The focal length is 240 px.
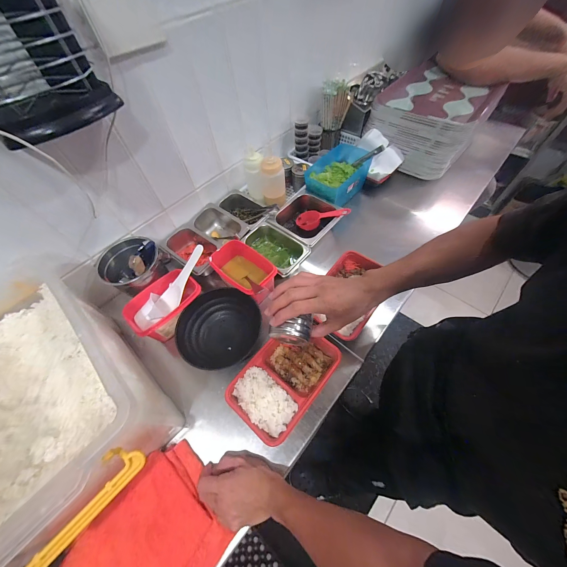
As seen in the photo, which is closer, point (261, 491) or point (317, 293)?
point (317, 293)

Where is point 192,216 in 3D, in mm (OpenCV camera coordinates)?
(-265, -196, 701)

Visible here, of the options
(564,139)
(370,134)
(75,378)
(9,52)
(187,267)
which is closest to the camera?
(9,52)

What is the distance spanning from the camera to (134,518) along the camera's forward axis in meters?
0.392

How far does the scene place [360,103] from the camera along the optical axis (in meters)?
0.833

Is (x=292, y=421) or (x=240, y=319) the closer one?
(x=292, y=421)

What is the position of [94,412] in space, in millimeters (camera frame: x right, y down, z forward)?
(-317, 217, 403)

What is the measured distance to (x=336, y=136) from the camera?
89.9 cm

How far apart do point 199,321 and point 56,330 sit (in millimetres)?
260

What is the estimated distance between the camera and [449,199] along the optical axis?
0.885 metres

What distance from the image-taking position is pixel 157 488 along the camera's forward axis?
1.354 ft

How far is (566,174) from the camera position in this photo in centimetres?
145.9

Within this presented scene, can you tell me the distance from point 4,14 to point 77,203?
0.865ft

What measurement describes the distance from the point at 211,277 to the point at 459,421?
24.15 inches

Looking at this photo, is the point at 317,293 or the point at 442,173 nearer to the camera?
the point at 317,293

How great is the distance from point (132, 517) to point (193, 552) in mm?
114

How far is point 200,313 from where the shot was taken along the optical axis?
0.551 meters

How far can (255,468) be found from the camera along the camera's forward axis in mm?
409

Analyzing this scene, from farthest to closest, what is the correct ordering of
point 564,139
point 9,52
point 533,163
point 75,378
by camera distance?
1. point 533,163
2. point 564,139
3. point 75,378
4. point 9,52

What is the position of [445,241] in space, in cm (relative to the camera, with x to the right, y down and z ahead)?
(25.5, -6.7, 37.8)

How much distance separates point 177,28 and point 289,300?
57.1 cm

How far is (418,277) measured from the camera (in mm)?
369

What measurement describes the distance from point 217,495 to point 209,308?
1.105 ft
